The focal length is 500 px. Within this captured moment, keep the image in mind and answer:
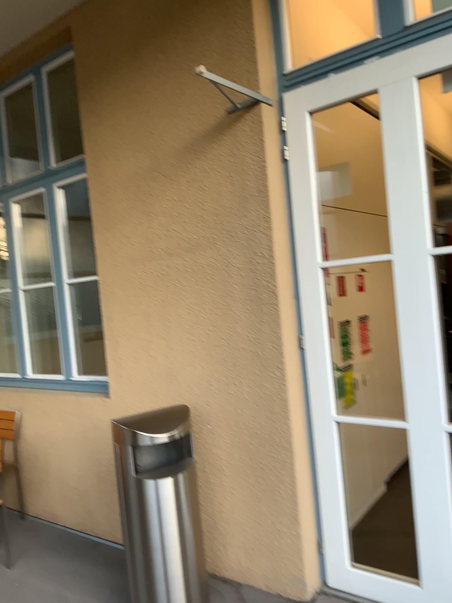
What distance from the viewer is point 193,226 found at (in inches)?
111

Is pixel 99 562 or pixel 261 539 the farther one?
pixel 99 562

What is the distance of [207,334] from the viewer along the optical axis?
9.22 feet

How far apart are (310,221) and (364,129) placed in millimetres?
1805

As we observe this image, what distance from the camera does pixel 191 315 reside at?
287cm

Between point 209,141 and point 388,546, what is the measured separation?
101 inches

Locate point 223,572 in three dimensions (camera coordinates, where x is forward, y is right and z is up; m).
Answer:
(2.86, -0.01, -1.58)

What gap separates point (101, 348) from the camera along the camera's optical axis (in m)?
3.56

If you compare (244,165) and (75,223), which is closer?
(244,165)

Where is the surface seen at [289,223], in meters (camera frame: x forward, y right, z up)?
(2.58, 0.33, 0.37)

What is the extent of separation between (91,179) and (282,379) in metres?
1.84

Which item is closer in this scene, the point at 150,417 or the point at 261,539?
the point at 150,417

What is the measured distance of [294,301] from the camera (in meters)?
2.56

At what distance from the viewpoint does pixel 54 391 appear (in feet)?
12.4

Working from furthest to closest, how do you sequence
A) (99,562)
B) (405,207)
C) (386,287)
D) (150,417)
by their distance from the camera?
(386,287)
(99,562)
(150,417)
(405,207)

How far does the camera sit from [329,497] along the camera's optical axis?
2.62 m

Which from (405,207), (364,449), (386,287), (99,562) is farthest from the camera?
(386,287)

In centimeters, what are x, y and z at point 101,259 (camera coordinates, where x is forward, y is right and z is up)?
(330, -82, 24)

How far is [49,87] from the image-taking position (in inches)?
168

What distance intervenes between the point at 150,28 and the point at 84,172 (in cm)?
99

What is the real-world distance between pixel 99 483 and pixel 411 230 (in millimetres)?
2627

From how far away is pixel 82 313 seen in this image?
3760 mm

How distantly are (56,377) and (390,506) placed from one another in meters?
2.66
